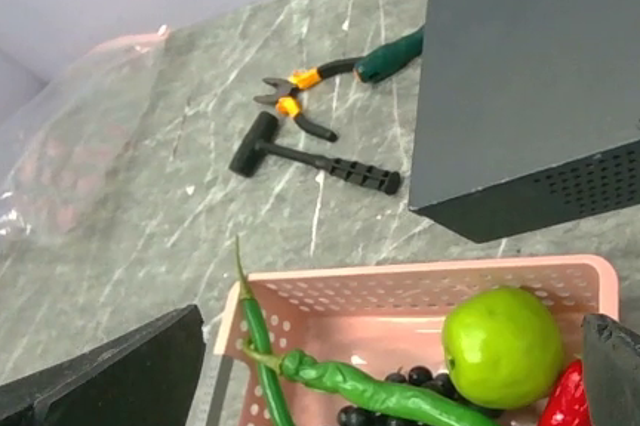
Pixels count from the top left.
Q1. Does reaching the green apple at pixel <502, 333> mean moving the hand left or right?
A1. right

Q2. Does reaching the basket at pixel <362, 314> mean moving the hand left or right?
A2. left

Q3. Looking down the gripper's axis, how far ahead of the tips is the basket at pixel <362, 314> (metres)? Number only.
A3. 0.216

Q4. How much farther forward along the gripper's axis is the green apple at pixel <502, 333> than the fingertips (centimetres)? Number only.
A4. 13.0

